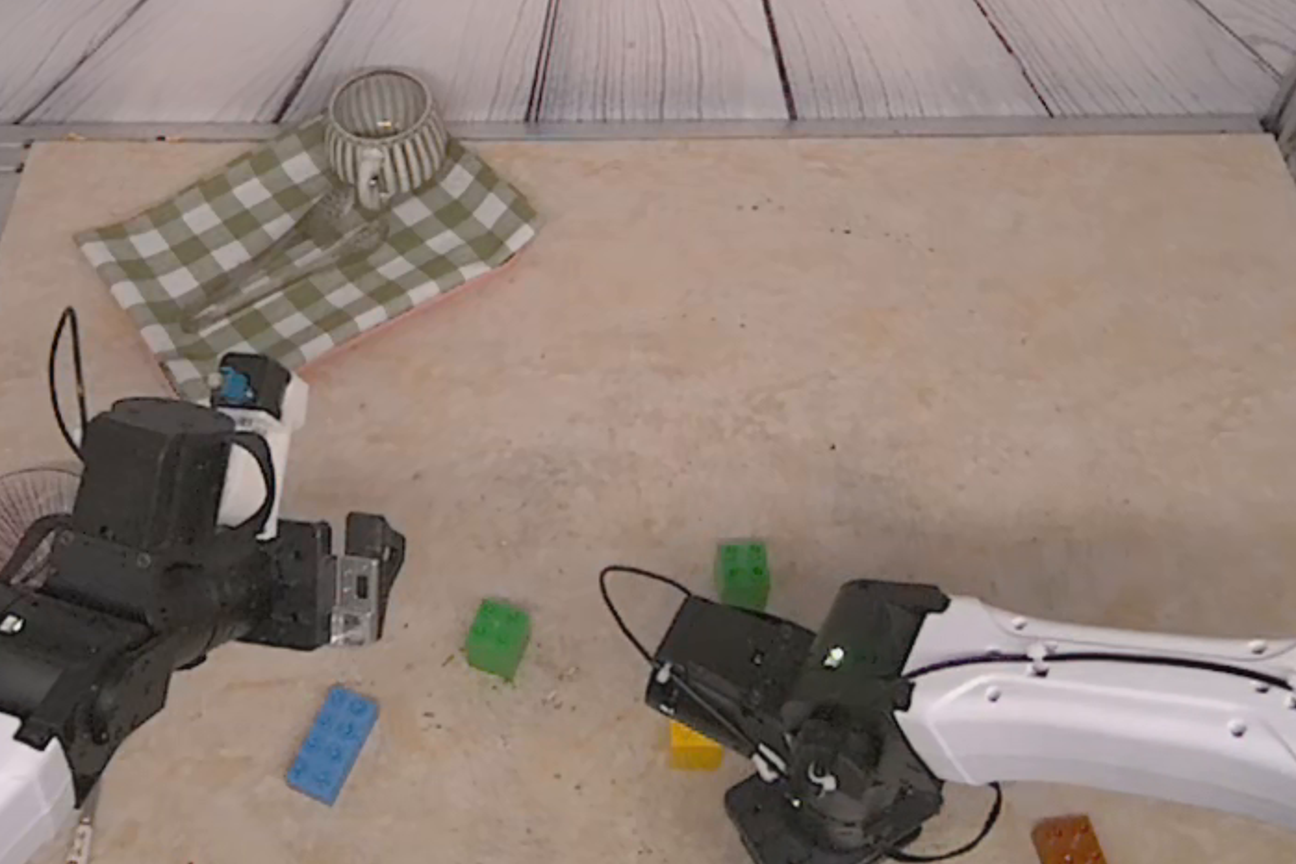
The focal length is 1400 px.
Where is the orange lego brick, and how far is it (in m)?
(1067, 848), 0.827 m
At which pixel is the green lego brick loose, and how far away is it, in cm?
(495, 633), 90.0 cm
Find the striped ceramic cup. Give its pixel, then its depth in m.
(386, 139), 1.131 m
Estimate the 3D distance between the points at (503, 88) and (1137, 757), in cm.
84.1
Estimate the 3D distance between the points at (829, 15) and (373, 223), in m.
0.425
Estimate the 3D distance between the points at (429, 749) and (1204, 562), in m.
0.544
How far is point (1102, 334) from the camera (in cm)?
108.8
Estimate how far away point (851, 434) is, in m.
1.036
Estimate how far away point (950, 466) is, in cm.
101.6
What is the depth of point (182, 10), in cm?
117.6
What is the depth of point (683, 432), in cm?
103.9
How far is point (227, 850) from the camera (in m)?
0.850
